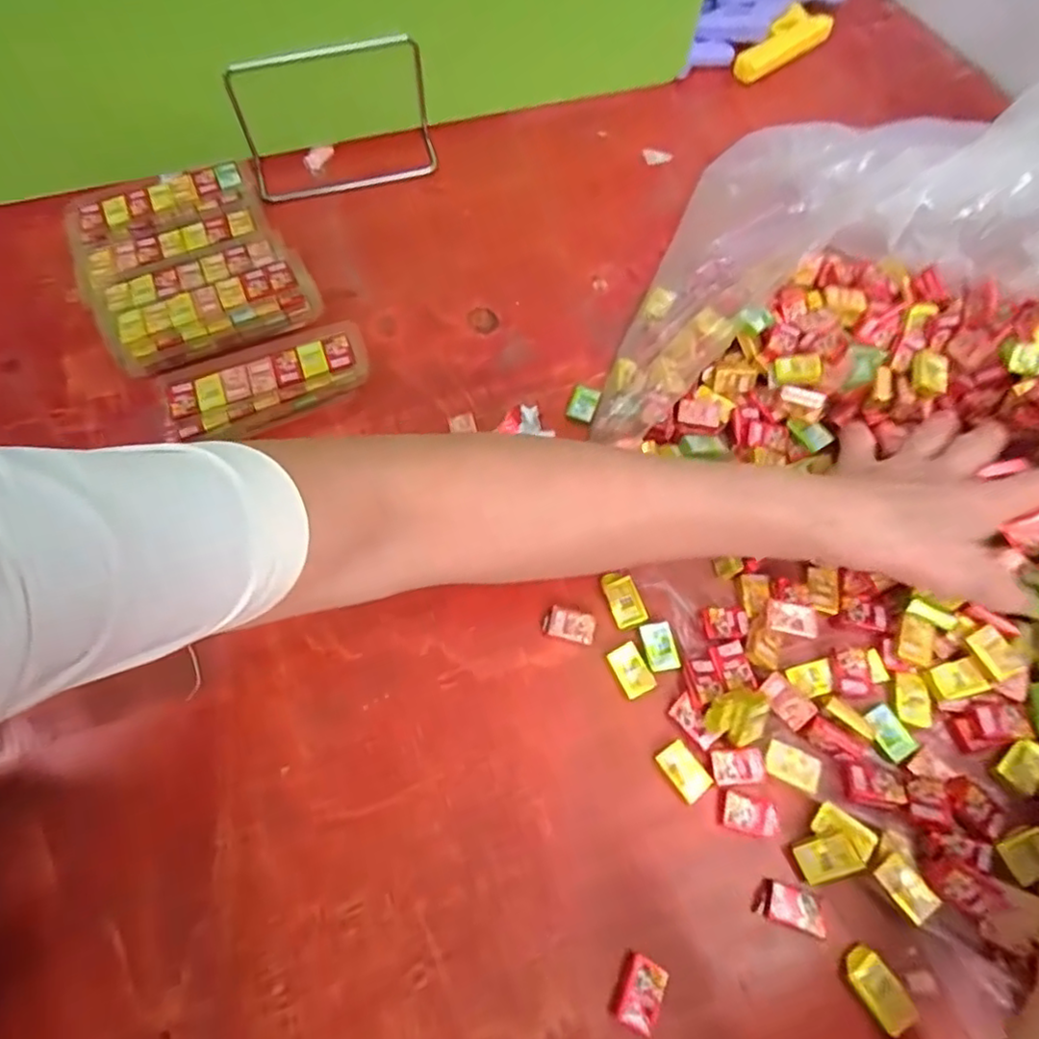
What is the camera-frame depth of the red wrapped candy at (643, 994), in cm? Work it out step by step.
Edges: (650, 958), (629, 1029)
True size across the view ≈ 3.3 cm
Size in pixels = √((650 - 629)² + (1029 - 958)²) = 74 px
Focal length ≈ 650 px
Depth = focal length × true size / size in pixels = 650 × 3.3 / 74 = 29.0 cm
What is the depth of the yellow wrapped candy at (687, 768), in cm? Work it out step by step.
Edges: (665, 746), (704, 795)
True size across the view ≈ 3.2 cm
Size in pixels = √((704 - 665)² + (795 - 746)²) = 63 px
Depth = focal length × true size / size in pixels = 650 × 3.2 / 63 = 33.0 cm
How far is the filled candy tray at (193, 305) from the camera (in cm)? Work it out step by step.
Edges: (105, 337), (306, 272)
True size across the view ≈ 15.1 cm
Size in pixels = √((306 - 105)² + (337 - 272)²) = 211 px
Depth = focal length × true size / size in pixels = 650 × 15.1 / 211 = 46.5 cm
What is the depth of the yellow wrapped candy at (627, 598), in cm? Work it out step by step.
Edges: (611, 573), (634, 629)
True size across the view ≈ 3.4 cm
Size in pixels = √((634 - 611)² + (629 - 573)²) = 61 px
Depth = focal length × true size / size in pixels = 650 × 3.4 / 61 = 36.2 cm
